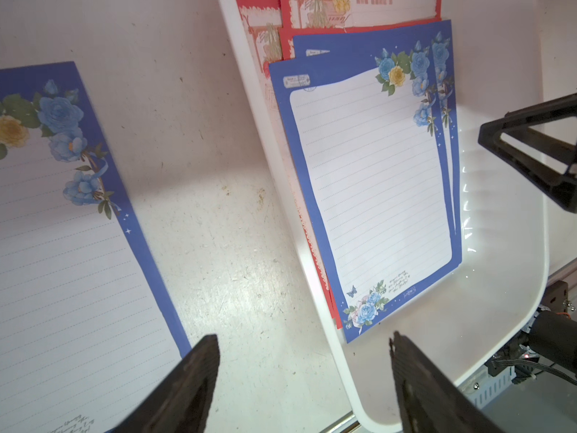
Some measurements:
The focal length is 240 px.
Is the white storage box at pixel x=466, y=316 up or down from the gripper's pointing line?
Down
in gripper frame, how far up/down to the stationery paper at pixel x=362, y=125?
Up by 0.054 m
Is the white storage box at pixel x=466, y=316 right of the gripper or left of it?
Right
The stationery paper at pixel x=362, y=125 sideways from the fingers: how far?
Right by 0.056 m
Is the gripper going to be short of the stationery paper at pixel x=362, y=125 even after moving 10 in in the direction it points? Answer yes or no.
No
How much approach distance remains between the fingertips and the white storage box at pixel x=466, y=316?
0.133 m
